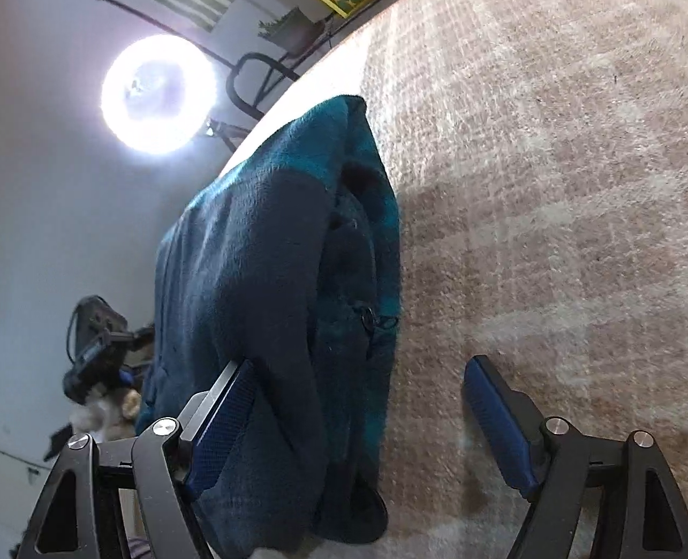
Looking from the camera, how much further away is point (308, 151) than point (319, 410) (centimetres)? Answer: 2.0cm.
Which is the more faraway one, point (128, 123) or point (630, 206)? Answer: Point (128, 123).
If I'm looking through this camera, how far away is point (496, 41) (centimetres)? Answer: 13.6cm.
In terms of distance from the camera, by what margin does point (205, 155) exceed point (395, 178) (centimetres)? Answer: 181.1cm.
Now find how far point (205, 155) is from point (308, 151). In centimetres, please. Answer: 221.7cm.
